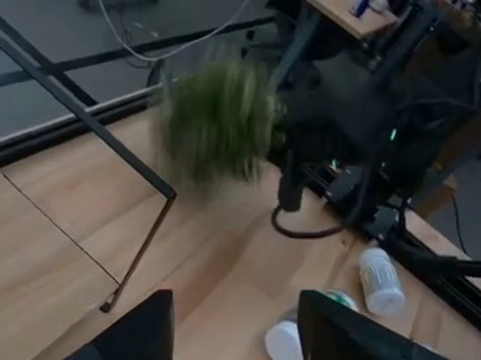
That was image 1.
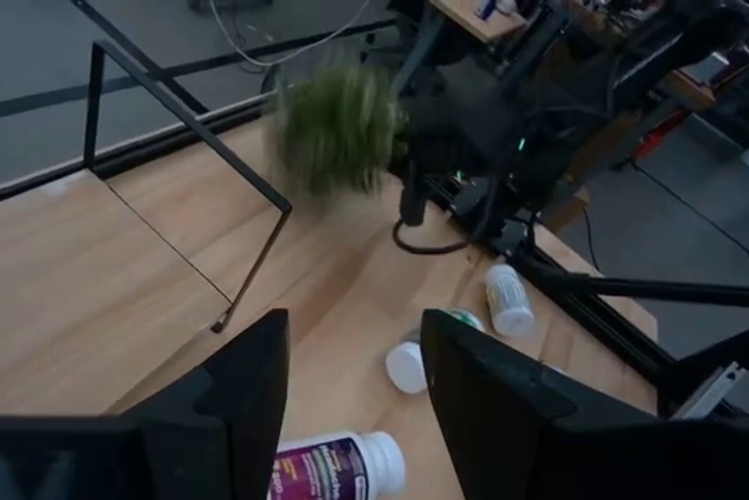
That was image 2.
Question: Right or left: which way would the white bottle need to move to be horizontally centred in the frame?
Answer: left

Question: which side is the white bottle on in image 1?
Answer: right

